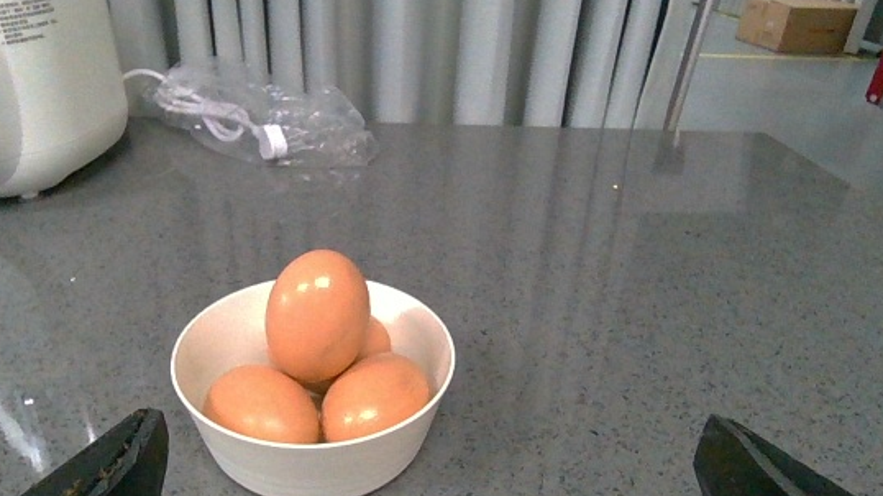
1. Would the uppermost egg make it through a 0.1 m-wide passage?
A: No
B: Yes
B
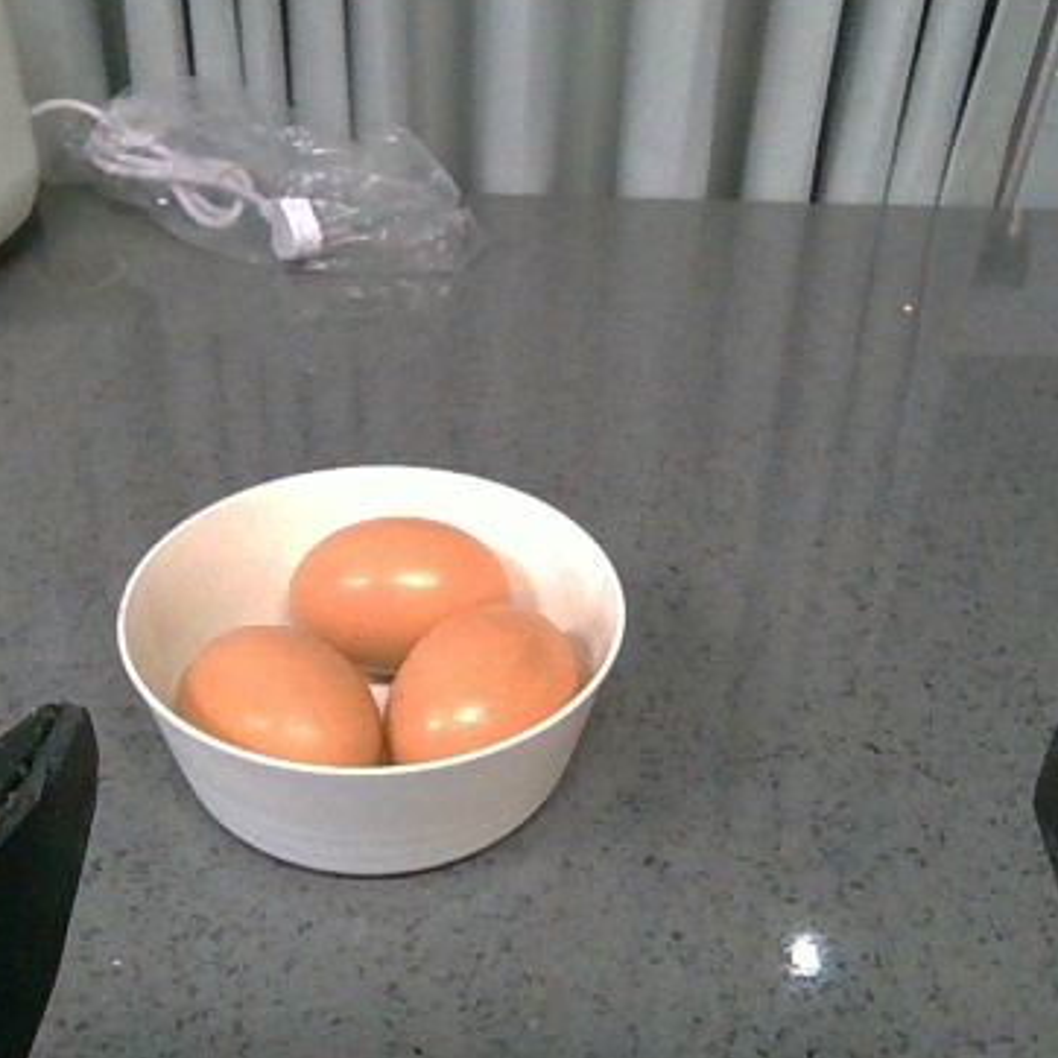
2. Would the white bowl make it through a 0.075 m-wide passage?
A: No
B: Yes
A
